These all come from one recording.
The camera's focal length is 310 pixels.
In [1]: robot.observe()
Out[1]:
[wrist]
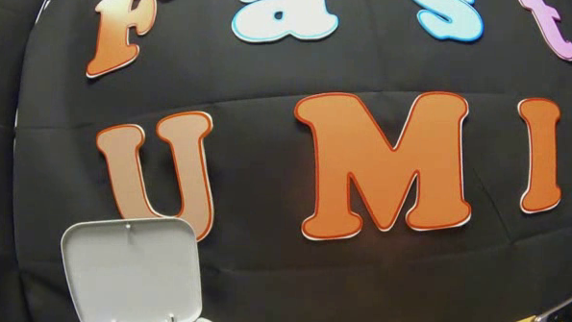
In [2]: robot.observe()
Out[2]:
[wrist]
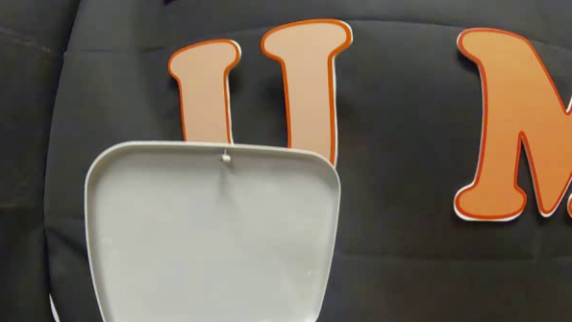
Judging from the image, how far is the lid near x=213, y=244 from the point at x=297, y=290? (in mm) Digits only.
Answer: 99
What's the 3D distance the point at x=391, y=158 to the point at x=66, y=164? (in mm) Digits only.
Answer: 612
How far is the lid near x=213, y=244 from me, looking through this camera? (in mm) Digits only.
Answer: 221
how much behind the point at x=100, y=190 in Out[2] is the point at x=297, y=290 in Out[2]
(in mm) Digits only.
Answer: 80
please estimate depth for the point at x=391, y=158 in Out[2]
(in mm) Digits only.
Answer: 412
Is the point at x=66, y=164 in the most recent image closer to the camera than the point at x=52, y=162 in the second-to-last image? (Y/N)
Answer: Y.
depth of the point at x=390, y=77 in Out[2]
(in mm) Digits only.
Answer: 409
